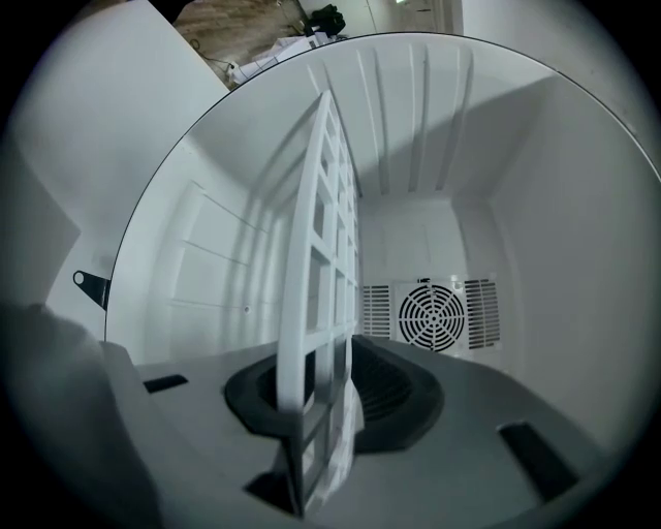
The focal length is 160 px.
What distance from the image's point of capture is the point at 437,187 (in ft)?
0.594

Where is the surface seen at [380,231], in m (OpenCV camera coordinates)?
(0.061, -0.041, 0.204)

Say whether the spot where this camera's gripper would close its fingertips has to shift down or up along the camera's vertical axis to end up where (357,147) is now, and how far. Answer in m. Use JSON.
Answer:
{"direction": "up", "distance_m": 0.179}

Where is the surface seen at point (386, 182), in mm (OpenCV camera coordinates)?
(69, -108, 191)

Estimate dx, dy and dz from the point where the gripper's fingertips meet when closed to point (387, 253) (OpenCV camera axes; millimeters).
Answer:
(75, -64, 89)

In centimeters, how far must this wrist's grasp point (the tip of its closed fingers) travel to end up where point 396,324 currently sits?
10.6

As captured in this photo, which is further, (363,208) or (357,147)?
(363,208)

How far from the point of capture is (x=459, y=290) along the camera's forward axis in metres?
0.161

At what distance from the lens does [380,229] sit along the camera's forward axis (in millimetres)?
205

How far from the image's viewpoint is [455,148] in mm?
121

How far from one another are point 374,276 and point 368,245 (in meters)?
0.042

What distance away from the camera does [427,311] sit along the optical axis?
16.7 cm

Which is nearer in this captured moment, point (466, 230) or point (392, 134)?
point (392, 134)

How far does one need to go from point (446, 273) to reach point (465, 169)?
132mm

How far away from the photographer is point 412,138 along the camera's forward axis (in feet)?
0.416

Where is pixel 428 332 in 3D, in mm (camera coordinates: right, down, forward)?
(110, 83, 161)

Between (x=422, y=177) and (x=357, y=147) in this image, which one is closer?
(x=357, y=147)

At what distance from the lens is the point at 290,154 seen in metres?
0.154

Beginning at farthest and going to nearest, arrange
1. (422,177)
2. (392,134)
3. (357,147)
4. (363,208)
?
(363,208)
(422,177)
(357,147)
(392,134)

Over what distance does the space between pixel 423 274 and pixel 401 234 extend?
2.35 inches

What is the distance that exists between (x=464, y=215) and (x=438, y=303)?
0.418 feet

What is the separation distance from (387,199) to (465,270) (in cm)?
14.2

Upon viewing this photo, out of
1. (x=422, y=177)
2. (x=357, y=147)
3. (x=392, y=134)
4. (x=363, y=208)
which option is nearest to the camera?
(x=392, y=134)

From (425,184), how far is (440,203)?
36 millimetres

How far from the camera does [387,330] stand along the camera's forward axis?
174 millimetres

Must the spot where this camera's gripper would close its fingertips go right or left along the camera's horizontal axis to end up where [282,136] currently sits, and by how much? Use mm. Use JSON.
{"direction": "left", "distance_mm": 48}

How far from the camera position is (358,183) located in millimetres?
199
